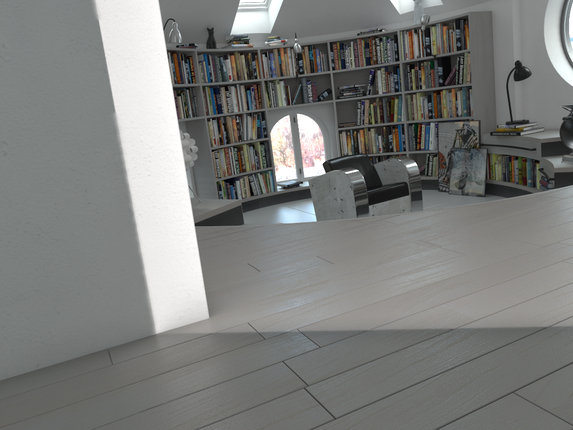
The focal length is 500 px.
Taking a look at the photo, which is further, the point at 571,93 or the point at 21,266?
the point at 571,93

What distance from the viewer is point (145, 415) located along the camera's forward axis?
1037 millimetres

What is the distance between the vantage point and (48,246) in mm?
1276

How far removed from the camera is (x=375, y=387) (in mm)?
1036

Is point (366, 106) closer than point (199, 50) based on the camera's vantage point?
No

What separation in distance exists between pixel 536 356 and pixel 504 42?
5324mm

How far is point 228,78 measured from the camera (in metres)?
6.16

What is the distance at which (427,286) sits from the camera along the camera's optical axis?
60.0 inches

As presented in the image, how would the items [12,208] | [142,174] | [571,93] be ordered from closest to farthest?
1. [12,208]
2. [142,174]
3. [571,93]

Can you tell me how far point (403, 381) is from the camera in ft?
3.42

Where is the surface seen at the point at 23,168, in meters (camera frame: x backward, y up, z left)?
(-1.23, 0.08, 0.65)

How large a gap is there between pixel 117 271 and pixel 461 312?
936mm

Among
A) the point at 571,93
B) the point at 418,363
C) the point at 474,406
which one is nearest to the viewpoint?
the point at 474,406

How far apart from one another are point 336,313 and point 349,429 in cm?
51

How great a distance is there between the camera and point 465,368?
3.49 feet

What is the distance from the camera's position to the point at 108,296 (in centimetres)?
136

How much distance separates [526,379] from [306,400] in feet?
1.46

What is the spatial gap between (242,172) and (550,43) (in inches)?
150

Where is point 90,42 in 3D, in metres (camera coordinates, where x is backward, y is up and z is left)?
(-1.26, 0.40, 0.50)

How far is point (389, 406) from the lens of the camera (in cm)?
96

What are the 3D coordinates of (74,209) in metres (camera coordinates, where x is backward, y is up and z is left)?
(-1.29, -0.02, 0.55)

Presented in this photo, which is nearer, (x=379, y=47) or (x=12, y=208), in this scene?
(x=12, y=208)

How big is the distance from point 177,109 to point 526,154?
3735mm
